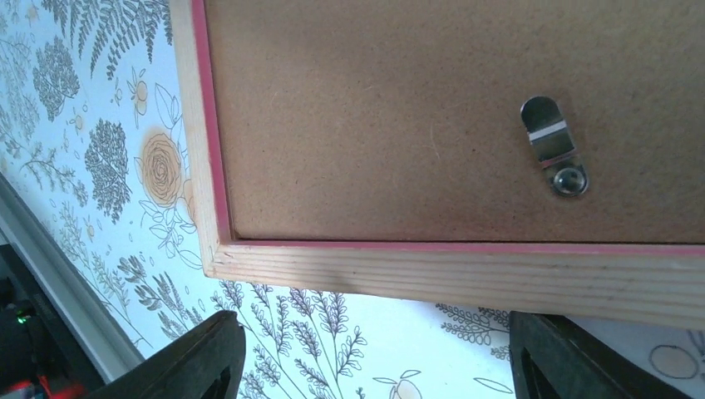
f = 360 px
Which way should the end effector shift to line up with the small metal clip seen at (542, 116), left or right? right
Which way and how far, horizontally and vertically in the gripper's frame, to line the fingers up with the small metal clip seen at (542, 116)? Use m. 0.039 right; 0.055 up
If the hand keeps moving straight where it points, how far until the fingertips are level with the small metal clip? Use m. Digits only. 0.008
